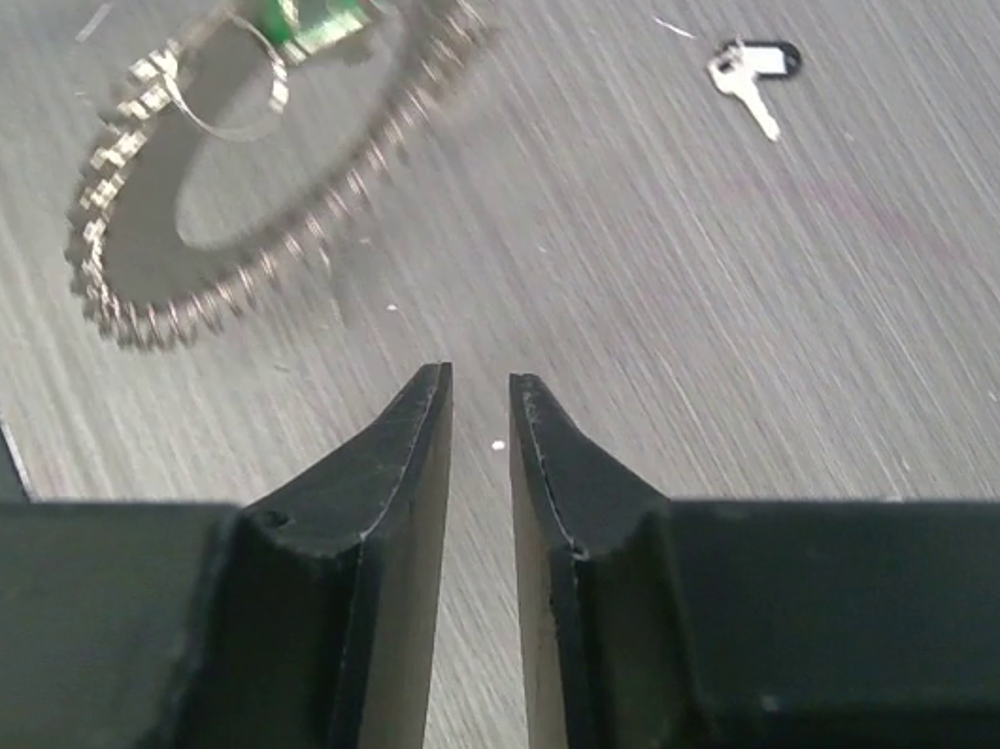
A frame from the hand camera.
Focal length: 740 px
Given the gripper's current pointing direction, how far ahead of the fingertips is the plain silver key?
1. 260mm 2. 495mm
Answer: 1.
On which side, left or right, of the fingers is the plain silver key?
1. left 2. right
Answer: 2.
